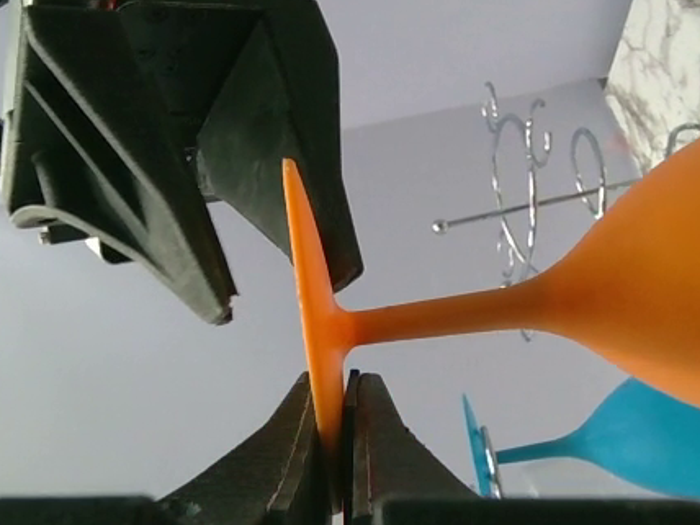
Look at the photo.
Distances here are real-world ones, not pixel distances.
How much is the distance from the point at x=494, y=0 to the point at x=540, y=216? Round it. 0.27 meters
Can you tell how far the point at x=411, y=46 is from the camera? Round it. 0.83 meters
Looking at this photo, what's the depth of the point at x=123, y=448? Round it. 0.75 meters
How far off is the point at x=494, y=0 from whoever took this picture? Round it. 0.79 meters
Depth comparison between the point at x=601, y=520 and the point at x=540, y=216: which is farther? the point at x=540, y=216
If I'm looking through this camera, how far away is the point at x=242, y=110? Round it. 0.20 meters
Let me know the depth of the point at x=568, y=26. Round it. 0.84 meters
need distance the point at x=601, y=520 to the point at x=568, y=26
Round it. 0.91 meters
